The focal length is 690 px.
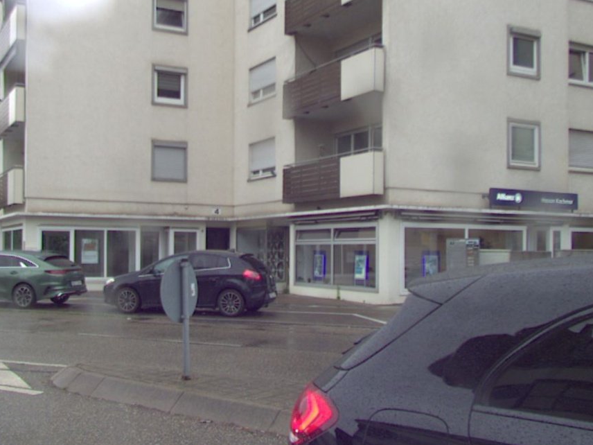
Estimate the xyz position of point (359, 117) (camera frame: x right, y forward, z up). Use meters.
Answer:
(1.97, 22.88, 3.29)

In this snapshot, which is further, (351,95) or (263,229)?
(263,229)

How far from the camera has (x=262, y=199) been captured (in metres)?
25.0

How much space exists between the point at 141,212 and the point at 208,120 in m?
4.43

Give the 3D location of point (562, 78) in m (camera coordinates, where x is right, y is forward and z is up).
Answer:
(8.35, 23.30, 4.42)

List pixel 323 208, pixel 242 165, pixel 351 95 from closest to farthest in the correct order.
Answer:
1. pixel 351 95
2. pixel 323 208
3. pixel 242 165

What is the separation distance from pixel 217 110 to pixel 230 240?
16.2 feet

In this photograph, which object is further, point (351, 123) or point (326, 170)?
point (351, 123)

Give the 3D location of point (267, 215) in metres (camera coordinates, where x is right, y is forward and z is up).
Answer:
(-1.10, 24.80, 0.22)

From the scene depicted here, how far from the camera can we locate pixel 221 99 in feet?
88.1

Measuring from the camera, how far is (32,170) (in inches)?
894

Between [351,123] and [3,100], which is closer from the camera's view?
[351,123]

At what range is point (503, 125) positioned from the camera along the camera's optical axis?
71.4 ft

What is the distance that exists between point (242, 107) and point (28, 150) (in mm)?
8187

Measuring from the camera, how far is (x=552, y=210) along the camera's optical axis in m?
22.9

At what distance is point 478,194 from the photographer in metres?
21.2

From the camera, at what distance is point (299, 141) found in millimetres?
23439

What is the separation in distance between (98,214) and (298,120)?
25.4 feet

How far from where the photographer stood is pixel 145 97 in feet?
82.3

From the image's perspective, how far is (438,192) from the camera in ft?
66.8

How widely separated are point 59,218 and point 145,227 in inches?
127

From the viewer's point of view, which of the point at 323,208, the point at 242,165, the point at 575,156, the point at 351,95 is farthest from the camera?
the point at 242,165

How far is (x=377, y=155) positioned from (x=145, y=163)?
9.61 metres
